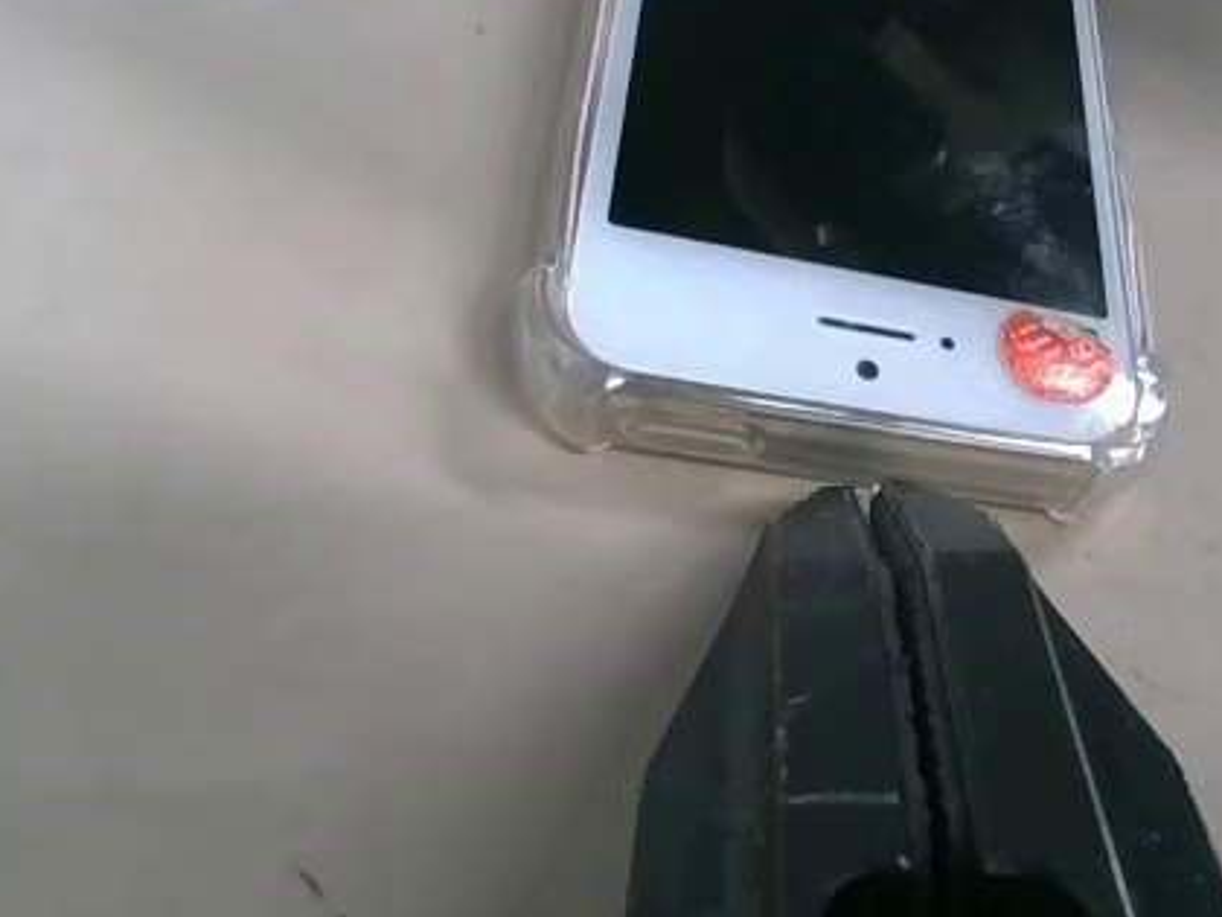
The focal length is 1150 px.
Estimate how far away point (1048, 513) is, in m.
0.111
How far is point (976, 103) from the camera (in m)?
0.124
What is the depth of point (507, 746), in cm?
9.0
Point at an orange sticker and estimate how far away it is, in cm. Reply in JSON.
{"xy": [1057, 356], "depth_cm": 10.9}
